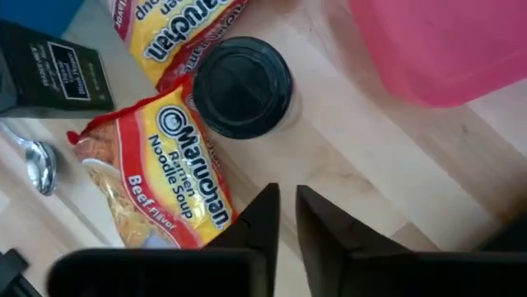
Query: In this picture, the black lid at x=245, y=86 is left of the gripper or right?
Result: Left
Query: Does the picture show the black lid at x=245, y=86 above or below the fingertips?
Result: Above
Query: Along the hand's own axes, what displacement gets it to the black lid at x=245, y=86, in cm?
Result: Left 2 cm, then up 4 cm, then forward 2 cm
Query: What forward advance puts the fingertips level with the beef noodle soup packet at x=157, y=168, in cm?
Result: 9 cm
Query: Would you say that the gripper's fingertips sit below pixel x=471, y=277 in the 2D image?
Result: No
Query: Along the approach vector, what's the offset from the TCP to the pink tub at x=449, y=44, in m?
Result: 0.11 m
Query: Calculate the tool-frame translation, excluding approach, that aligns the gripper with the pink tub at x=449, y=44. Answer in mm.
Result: Right 123 mm, then up 59 mm
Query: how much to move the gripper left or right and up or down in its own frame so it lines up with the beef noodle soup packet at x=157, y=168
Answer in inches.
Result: Left 4 in, then down 1 in
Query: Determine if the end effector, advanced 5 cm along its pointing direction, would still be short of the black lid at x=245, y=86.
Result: No
